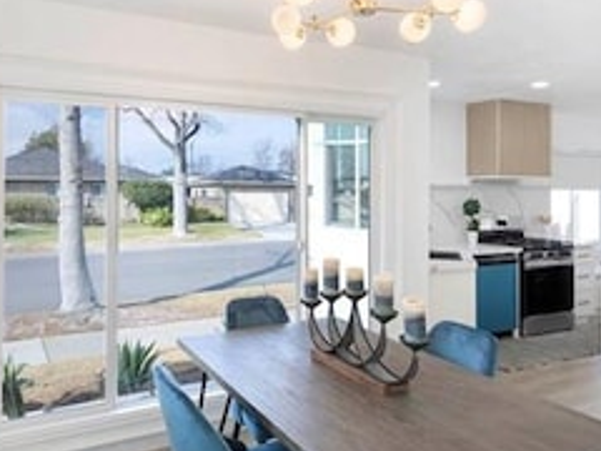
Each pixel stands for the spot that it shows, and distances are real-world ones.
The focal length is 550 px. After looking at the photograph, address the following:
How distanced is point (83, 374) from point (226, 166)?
1.45m

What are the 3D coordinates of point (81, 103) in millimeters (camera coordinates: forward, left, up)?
(2787, 1184, 653)

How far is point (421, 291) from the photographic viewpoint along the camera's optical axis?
404cm

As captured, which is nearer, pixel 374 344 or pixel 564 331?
pixel 374 344

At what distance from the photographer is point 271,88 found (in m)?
3.31

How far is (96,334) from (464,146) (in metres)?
4.56

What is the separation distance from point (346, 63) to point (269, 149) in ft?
2.49

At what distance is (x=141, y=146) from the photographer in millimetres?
3026

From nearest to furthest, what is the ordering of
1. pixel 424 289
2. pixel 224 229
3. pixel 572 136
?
1. pixel 224 229
2. pixel 424 289
3. pixel 572 136

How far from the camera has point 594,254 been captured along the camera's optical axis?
714 cm

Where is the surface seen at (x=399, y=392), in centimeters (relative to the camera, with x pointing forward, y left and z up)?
(191, -30, -54)

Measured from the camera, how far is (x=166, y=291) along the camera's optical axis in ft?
10.6

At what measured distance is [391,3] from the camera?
2809mm

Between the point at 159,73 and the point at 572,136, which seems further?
the point at 572,136

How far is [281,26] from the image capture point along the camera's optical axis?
1.99m

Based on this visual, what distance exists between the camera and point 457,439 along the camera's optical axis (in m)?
1.58

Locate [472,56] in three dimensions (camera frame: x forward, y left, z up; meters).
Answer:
(4.00, -1.16, 1.21)

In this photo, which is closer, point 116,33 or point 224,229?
point 116,33

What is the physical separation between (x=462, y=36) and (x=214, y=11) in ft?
5.30

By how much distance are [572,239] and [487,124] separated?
2209 millimetres

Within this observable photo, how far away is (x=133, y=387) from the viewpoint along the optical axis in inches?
124

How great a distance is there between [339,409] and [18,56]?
2.19 m

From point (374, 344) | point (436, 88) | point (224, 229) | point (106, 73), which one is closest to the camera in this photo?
point (374, 344)
